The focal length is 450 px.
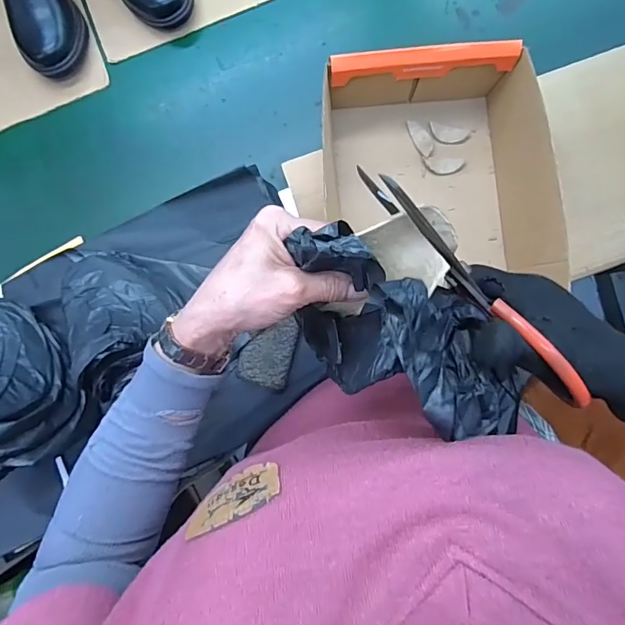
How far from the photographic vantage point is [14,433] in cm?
39.3

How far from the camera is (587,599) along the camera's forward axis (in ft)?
0.599

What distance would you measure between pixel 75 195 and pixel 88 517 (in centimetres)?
41.3

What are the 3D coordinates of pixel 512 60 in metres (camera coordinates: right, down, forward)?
(0.202, -0.256, 0.417)

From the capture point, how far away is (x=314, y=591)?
0.197 metres

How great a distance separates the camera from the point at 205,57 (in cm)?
57.6

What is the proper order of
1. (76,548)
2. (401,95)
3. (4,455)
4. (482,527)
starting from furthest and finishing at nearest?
(401,95)
(4,455)
(76,548)
(482,527)

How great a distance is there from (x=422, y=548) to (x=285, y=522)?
5.9 cm

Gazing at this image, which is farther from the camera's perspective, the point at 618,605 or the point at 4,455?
the point at 4,455

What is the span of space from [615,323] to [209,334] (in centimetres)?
129.8

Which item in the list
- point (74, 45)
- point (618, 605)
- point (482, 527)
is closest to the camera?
point (618, 605)

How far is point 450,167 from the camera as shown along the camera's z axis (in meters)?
0.510

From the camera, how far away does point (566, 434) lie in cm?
65.0

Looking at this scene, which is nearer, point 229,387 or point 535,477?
point 535,477

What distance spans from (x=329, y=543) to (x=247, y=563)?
0.115 feet

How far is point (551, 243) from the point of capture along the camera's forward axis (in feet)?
1.385

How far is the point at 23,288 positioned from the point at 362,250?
1.275 ft

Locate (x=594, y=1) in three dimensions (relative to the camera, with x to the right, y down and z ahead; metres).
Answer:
(0.375, -0.415, 0.534)

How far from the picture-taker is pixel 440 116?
508mm

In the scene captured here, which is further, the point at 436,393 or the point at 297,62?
the point at 297,62

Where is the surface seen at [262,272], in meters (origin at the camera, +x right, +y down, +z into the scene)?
(-0.029, -0.027, 0.268)

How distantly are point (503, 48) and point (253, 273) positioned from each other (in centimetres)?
35.2

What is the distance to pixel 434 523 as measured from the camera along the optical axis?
0.209 metres
